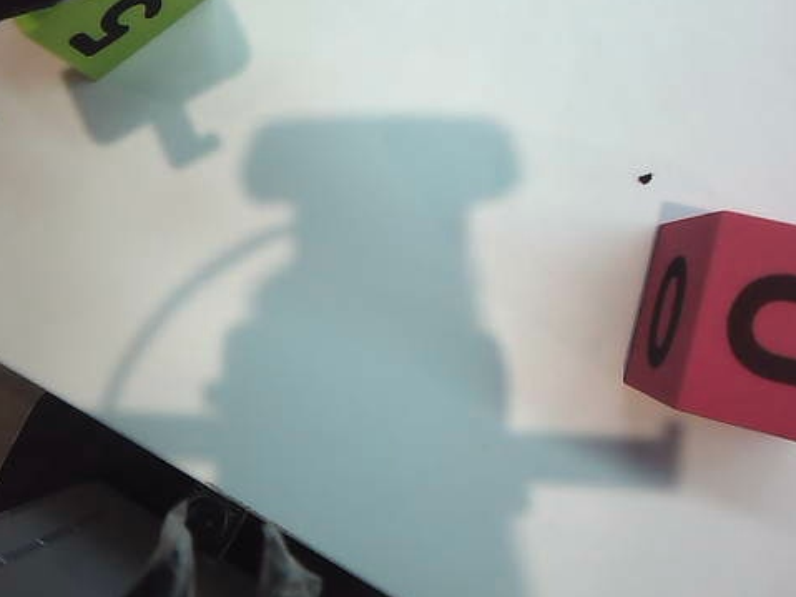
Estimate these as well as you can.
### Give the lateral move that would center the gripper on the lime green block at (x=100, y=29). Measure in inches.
For the lime green block at (x=100, y=29): 2.2 in left.

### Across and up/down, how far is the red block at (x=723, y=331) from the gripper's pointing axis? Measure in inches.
Aligning the claw with the red block at (x=723, y=331) in the gripper frame takes 4.4 in right and 1.2 in down.

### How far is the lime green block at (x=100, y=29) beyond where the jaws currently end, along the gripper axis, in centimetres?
18.0 cm.

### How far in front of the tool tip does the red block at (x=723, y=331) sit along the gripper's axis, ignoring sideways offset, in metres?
The red block at (x=723, y=331) is 0.087 m ahead.

